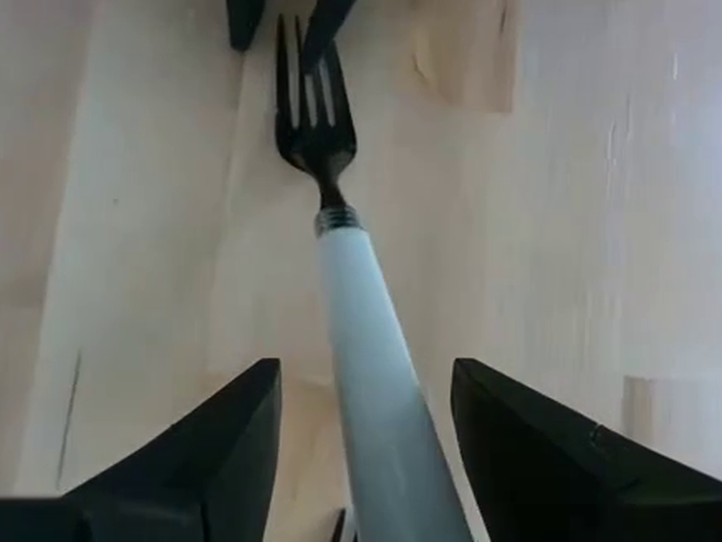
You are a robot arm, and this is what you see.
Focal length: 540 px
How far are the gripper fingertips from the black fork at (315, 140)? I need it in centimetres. The straight-line distance between the gripper tips and the black fork at (315, 140) is 8.2 cm.
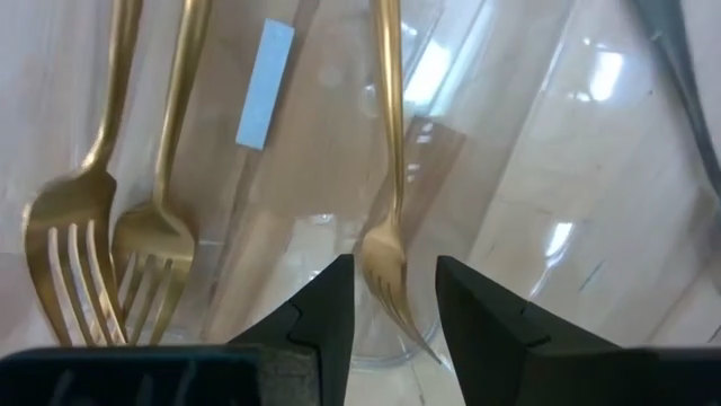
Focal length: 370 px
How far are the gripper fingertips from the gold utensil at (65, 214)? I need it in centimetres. The straight-line distance between the gripper tips and the gold utensil at (65, 214) is 10.2 cm.
